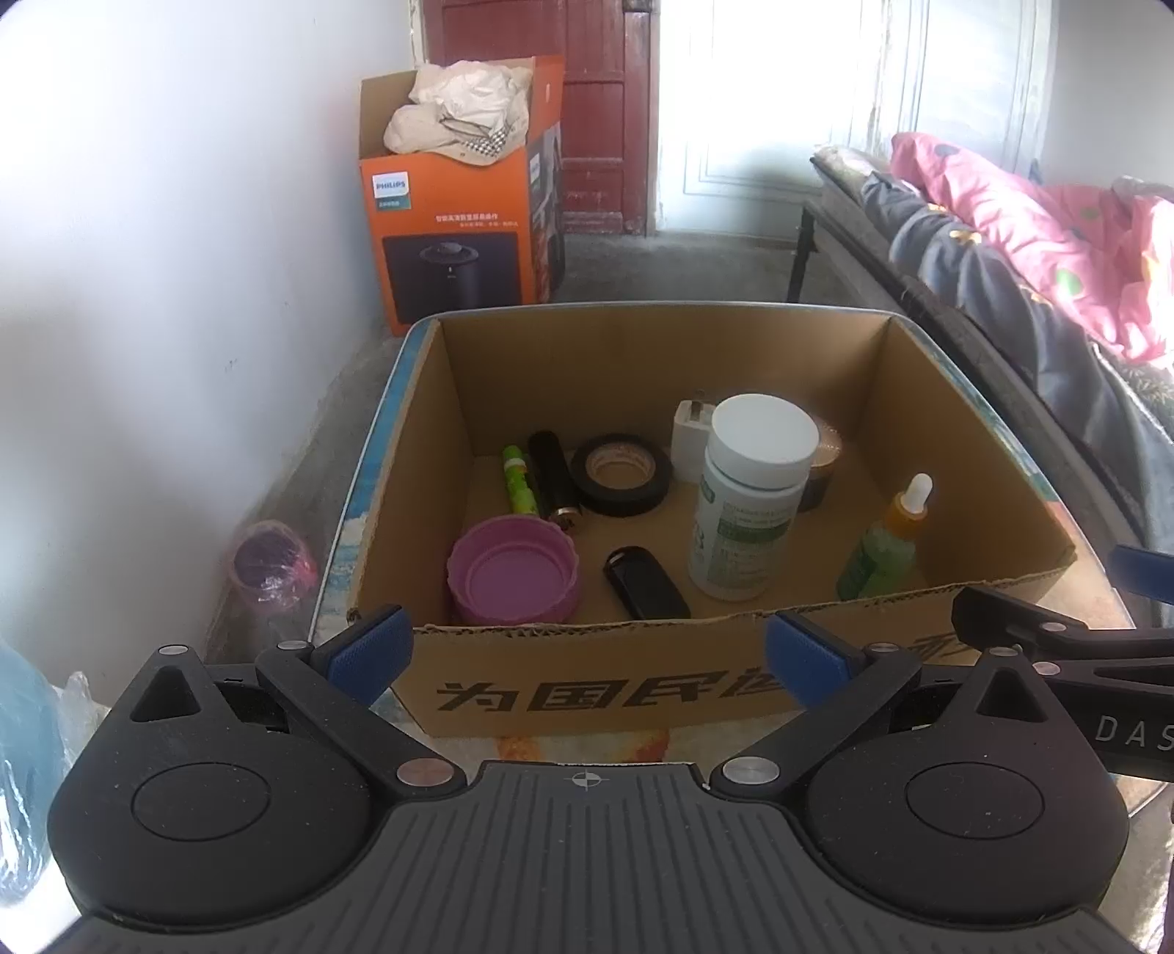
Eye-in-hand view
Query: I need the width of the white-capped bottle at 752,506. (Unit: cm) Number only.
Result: 4.9
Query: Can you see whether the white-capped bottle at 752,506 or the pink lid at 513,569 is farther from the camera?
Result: pink lid
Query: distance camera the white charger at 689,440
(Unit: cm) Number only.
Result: 33.4
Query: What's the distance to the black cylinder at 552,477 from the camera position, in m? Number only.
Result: 0.342
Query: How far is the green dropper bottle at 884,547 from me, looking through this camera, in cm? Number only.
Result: 24.9
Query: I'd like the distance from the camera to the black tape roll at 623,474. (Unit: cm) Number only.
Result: 35.5
